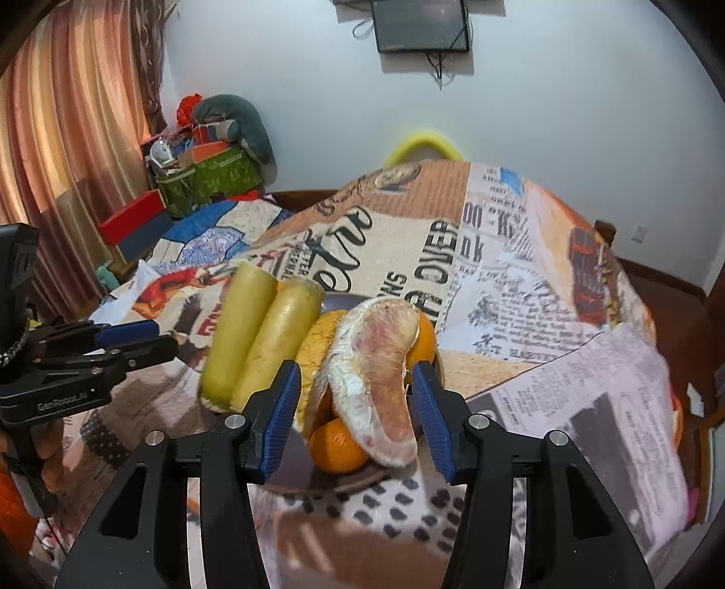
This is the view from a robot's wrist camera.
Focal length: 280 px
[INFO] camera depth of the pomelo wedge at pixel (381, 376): 5.8 in
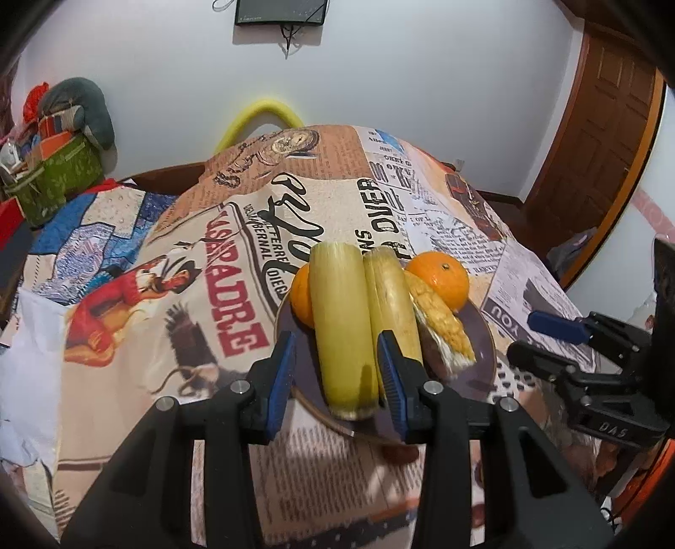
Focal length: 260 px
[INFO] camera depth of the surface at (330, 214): 13.9 in
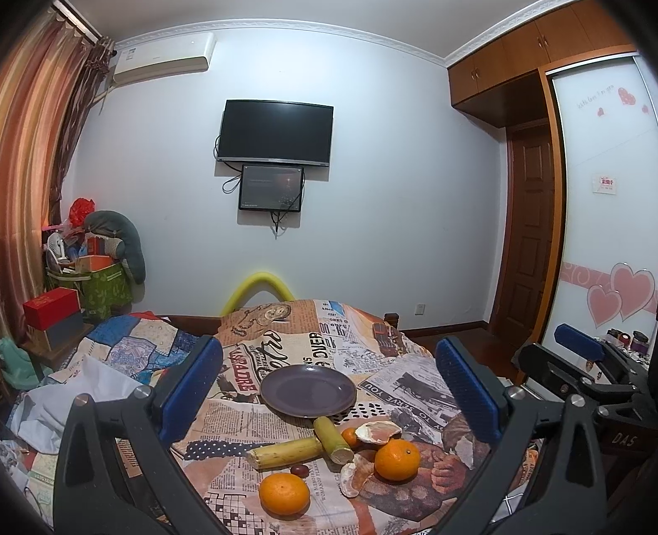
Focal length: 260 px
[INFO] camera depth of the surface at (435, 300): 81.5 in
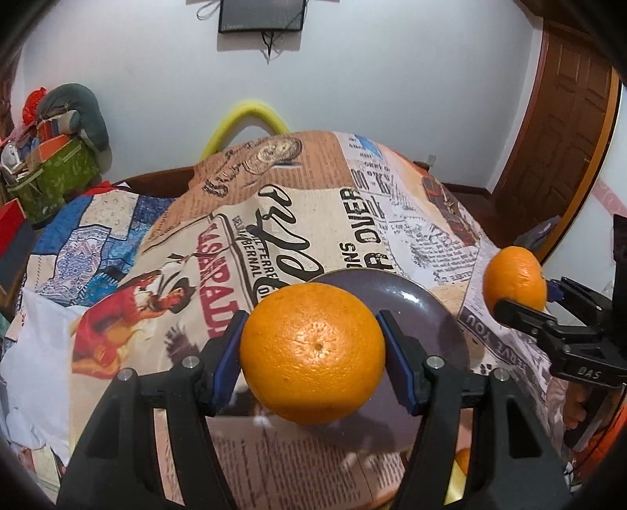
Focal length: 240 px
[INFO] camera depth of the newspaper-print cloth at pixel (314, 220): 14.1 in
